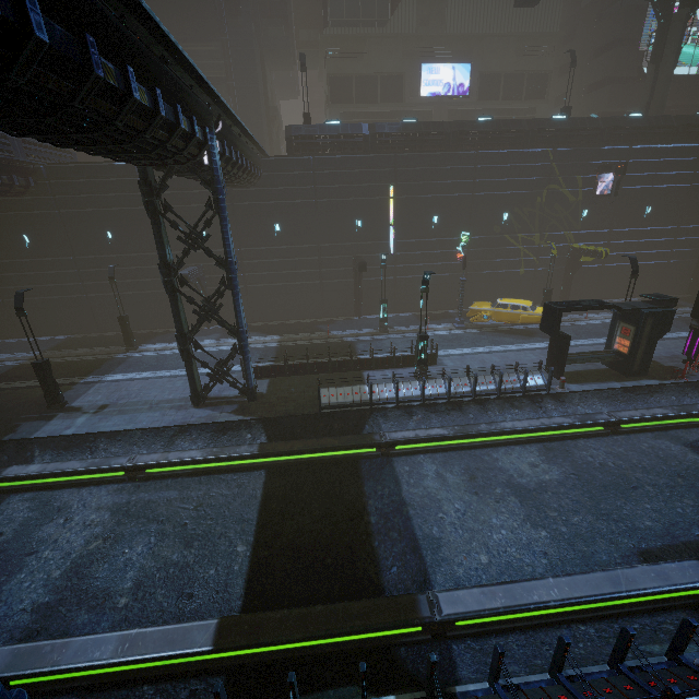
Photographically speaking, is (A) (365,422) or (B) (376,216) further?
(B) (376,216)

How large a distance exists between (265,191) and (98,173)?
36.7 feet

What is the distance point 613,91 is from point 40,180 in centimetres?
5028

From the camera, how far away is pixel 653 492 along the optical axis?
1211 cm

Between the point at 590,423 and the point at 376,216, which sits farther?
the point at 376,216

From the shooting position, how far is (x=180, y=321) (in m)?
15.2

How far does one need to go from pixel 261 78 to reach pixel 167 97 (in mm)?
34965

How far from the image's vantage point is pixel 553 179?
2681cm

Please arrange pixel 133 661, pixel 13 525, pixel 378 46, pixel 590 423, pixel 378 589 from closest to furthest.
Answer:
pixel 133 661 → pixel 378 589 → pixel 13 525 → pixel 590 423 → pixel 378 46

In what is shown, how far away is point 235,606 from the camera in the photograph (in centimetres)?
914

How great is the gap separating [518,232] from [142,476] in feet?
98.1

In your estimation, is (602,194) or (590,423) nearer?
(590,423)

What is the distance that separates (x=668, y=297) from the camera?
16656 millimetres

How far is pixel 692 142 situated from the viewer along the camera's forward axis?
89.2 ft

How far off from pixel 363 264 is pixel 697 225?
29029 mm

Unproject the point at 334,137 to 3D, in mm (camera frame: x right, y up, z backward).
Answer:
(-1052, 15157, -24938)

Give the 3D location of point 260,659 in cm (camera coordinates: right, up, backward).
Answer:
(-200, -697, -787)

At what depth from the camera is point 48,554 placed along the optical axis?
10805 mm

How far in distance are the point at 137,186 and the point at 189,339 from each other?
16117mm

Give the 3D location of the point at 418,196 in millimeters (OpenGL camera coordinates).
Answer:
(5234, 11580, -26375)

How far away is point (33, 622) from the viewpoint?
8.99m

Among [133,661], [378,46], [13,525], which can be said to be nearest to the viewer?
[133,661]

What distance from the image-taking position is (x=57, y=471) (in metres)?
13.3
